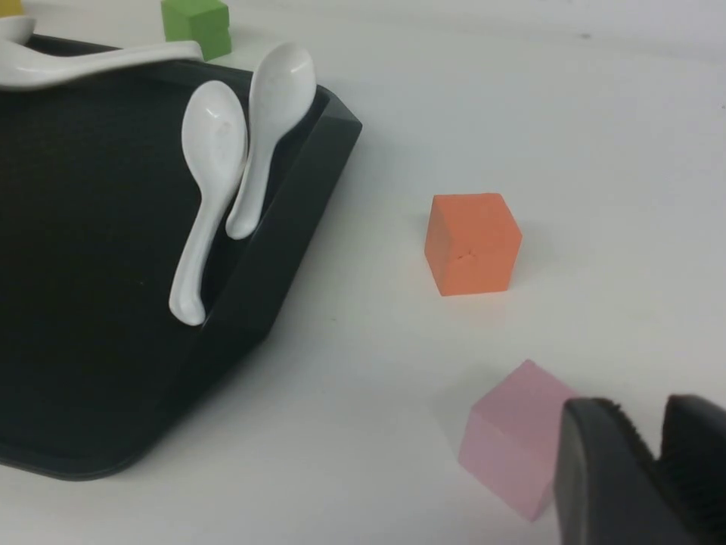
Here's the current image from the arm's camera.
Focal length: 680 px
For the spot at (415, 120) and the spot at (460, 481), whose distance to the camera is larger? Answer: The spot at (415, 120)
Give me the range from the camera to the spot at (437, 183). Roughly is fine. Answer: 40cm
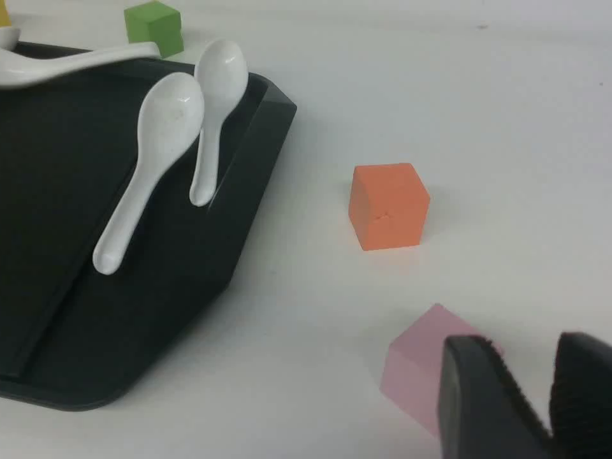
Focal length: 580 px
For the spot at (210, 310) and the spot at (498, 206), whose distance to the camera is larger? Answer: The spot at (498, 206)
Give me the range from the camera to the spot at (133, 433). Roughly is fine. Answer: 24cm
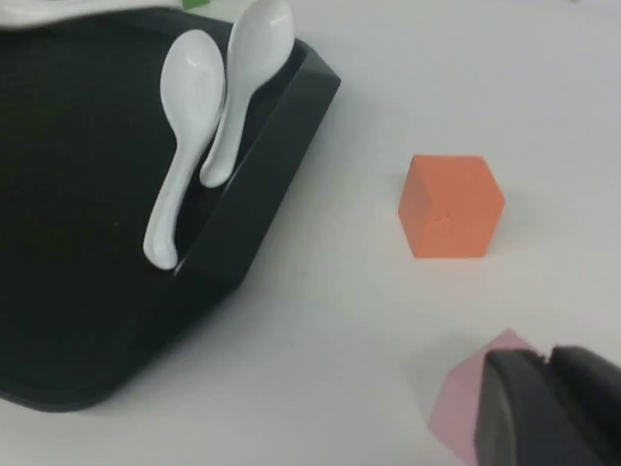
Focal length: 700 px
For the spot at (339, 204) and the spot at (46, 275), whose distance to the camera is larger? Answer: The spot at (339, 204)
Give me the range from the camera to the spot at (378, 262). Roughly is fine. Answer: 33cm
